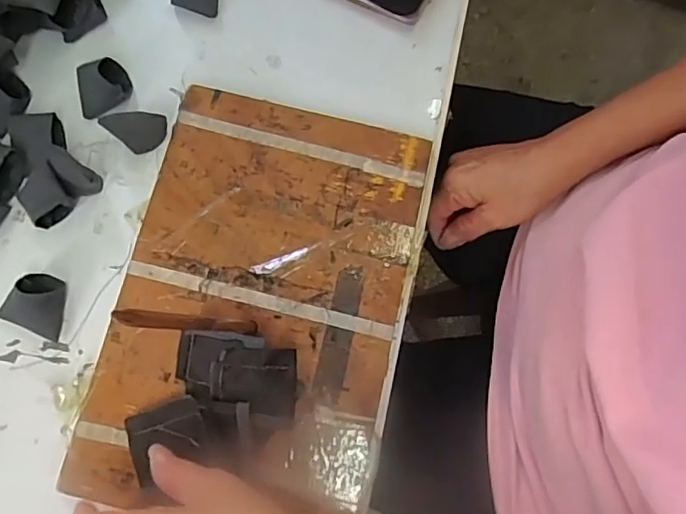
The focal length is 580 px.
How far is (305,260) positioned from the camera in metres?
0.38

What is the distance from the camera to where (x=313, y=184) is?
0.39 meters

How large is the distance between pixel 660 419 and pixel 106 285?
32.4cm

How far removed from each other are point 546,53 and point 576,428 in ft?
3.57

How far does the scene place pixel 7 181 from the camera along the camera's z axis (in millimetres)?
386

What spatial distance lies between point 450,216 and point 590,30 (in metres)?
1.02

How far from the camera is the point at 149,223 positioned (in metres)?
0.38

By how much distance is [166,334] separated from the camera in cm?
37.0

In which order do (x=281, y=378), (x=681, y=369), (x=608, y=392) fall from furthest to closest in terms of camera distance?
1. (x=281, y=378)
2. (x=608, y=392)
3. (x=681, y=369)

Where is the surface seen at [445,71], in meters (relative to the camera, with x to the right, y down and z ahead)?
(0.076, -0.140, 0.422)

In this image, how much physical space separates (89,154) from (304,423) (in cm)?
23.7

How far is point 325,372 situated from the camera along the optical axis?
0.37 metres

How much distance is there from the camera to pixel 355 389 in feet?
1.23

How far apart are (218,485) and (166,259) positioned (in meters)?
0.14

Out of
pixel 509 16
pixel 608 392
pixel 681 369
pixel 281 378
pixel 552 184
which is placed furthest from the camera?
pixel 509 16

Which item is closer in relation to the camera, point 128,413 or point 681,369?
point 681,369

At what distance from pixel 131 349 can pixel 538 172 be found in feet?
0.98

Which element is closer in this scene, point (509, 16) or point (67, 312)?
point (67, 312)

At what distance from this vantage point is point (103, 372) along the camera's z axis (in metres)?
0.37

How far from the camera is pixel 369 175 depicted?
1.292ft

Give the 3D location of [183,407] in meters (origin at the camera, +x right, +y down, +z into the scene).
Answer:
(-0.098, 0.090, 0.359)

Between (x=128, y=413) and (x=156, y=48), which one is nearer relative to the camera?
(x=128, y=413)

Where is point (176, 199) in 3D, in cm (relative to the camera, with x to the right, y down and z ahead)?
(-11.3, -4.0, 38.4)
